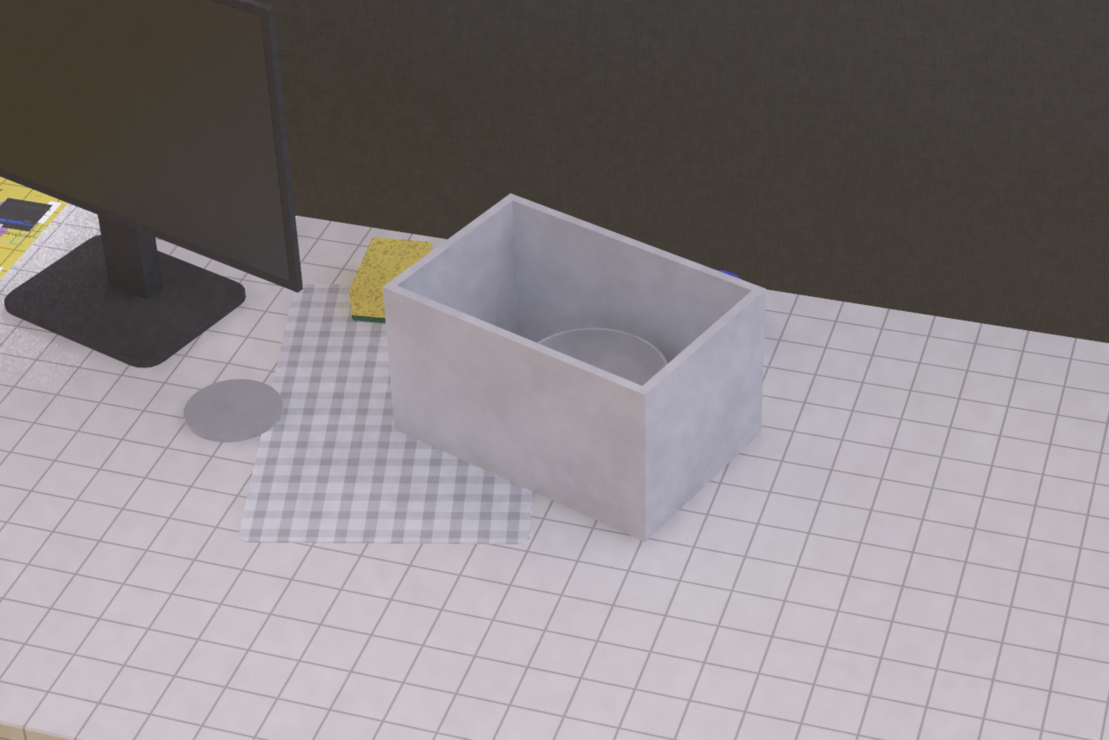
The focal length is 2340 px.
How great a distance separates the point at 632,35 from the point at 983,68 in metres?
0.403

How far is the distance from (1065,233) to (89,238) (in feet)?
3.605

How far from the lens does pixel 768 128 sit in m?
2.713

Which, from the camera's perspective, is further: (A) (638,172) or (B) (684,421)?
(A) (638,172)

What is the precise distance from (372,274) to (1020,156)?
2.453 ft

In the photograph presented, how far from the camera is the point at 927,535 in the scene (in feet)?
7.107

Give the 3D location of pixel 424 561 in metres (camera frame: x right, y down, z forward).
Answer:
(-0.120, 0.176, 2.155)

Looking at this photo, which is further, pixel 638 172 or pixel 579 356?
pixel 638 172

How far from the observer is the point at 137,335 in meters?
2.438

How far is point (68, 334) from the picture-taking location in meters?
2.447

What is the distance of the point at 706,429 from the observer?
7.189 ft

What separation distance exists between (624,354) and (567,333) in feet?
0.197

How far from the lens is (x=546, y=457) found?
219.2 centimetres

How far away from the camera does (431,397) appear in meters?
2.251

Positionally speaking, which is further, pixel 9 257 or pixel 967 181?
pixel 9 257

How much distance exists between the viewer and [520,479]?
7.322ft

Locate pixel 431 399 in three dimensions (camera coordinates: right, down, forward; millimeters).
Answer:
(-119, 28, 2253)

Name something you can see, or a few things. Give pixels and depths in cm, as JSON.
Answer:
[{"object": "coaster", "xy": [233, 410], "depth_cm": 233.7}]
